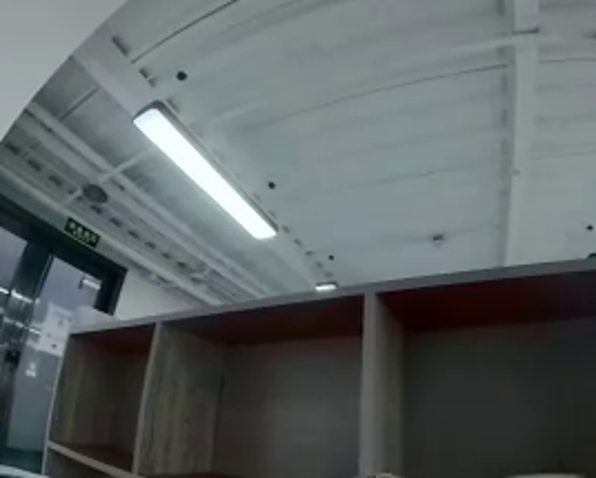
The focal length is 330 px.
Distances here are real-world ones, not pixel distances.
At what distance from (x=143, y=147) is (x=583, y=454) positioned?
277.8cm

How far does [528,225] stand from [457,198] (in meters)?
0.734

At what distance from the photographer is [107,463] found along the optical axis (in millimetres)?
397

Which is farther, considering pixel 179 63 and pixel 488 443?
pixel 179 63

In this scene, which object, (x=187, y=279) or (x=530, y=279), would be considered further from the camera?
(x=187, y=279)

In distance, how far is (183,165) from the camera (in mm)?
1937

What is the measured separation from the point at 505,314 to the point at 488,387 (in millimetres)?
88

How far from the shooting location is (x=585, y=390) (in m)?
0.243

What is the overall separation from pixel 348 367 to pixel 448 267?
126.77 inches

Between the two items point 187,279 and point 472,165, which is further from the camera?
point 187,279

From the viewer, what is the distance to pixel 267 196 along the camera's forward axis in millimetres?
2831

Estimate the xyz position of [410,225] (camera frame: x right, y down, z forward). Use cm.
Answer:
(95.7, -13.7, 281.4)

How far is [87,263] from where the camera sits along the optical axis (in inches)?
137.03

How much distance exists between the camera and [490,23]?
1383 mm

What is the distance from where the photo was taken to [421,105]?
1877 millimetres

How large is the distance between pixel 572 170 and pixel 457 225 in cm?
105.0

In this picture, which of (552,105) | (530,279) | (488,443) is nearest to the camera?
(530,279)

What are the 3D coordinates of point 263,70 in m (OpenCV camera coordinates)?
(-0.214, -0.947, 1.892)

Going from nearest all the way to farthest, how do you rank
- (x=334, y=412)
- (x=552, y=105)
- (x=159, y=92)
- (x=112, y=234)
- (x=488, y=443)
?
(x=488, y=443), (x=334, y=412), (x=552, y=105), (x=159, y=92), (x=112, y=234)

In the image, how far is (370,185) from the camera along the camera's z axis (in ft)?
8.264

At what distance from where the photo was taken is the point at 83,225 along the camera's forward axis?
2.858 metres

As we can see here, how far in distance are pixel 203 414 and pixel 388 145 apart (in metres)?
2.062

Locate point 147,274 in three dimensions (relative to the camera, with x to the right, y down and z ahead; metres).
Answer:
(-1.779, 0.369, 3.958)
